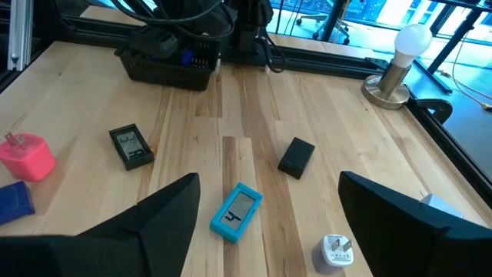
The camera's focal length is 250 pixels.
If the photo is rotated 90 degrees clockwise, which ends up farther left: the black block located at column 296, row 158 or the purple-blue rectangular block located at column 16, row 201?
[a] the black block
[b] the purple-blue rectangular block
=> [b]
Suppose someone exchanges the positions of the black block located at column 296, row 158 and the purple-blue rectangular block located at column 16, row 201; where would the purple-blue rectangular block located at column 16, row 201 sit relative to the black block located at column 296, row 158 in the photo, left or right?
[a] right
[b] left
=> [a]
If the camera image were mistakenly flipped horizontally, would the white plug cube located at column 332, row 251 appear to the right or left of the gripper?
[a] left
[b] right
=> [a]
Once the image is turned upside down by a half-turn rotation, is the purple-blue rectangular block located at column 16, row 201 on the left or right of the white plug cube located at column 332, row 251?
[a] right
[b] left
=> [a]
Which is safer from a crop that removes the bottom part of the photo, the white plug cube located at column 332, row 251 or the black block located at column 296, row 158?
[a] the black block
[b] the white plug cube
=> [a]
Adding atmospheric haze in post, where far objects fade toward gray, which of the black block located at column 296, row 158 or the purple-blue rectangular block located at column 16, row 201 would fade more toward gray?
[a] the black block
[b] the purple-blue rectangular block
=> [a]
